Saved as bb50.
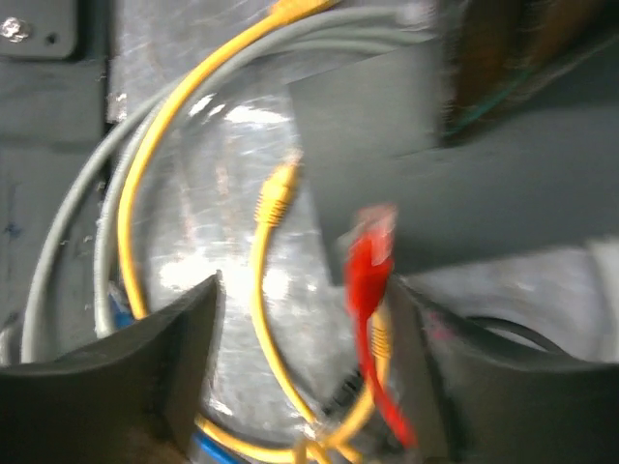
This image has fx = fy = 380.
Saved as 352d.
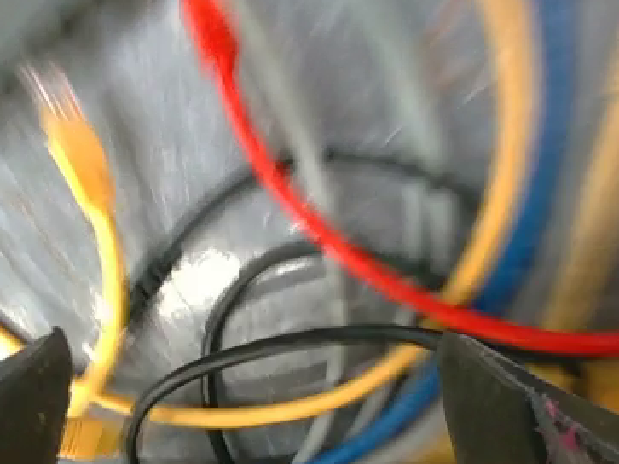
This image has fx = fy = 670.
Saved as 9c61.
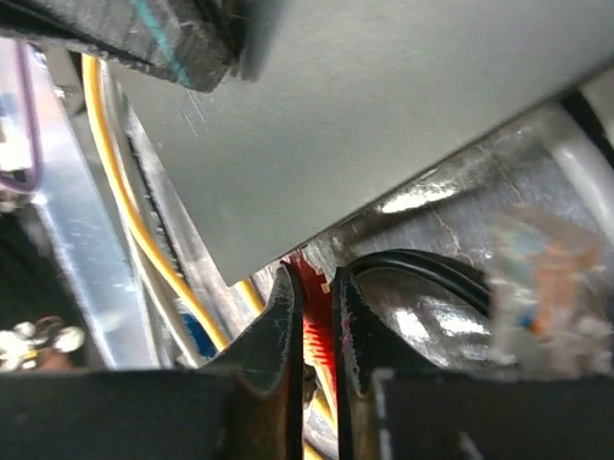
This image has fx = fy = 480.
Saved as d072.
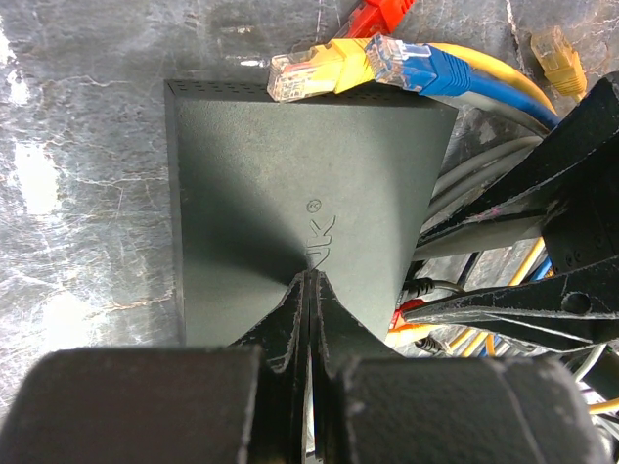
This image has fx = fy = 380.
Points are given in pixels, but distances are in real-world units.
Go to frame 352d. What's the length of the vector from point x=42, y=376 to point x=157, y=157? 11.0 centimeters
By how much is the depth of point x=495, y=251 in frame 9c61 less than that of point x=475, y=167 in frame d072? 9.5 centimeters
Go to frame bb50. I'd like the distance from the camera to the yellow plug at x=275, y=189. 20.4 centimeters
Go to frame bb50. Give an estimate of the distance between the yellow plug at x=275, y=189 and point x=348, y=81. 6.6 centimeters
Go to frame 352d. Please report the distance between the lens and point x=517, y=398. 10.7 centimeters
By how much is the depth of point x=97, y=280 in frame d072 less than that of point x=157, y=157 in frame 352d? 7.9 centimeters
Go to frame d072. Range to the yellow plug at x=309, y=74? 11.0 centimeters
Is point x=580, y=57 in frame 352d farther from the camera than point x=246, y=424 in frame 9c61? yes
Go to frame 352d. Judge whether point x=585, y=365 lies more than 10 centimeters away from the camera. yes
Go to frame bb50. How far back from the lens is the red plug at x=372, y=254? 14.6 centimeters
